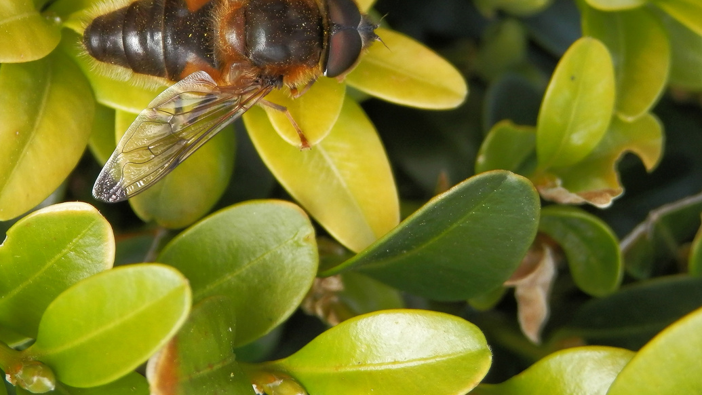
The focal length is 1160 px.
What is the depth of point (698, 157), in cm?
7.2
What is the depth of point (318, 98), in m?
0.057
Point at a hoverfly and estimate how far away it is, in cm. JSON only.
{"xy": [206, 38], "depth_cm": 6.1}
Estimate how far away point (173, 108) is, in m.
0.057
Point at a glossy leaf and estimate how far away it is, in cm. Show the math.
Pixel: (457, 239)
Opposite edges: (322, 274), (537, 203)
Size in pixels = sqrt((537 - 322)**2 + (274 - 203)**2) = 226 px
Actual size ~ 1.1 cm
Depth = focal length * actual size / size in pixels = 1160 * 1.1 / 226 = 5.6 cm
